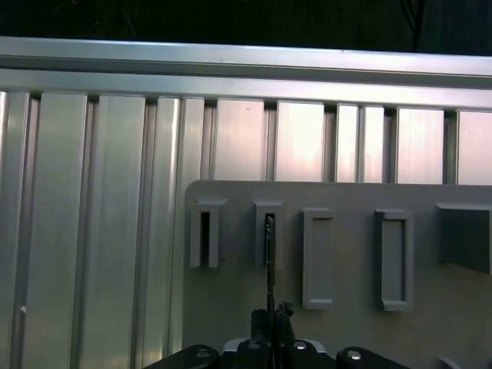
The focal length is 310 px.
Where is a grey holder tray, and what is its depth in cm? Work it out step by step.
Position in the image: (383, 267)
Edge pixels: (337, 350), (341, 183)
Size in pixels = sqrt((341 - 337)^2 + (350 - 183)^2) = 167 px
Real size ≈ 10.4 cm
Depth = focal length * real size / size in pixels = 310 * 10.4 / 167 = 19.3 cm
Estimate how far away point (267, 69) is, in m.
0.20
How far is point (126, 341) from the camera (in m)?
0.20
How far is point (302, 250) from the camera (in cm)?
18.5
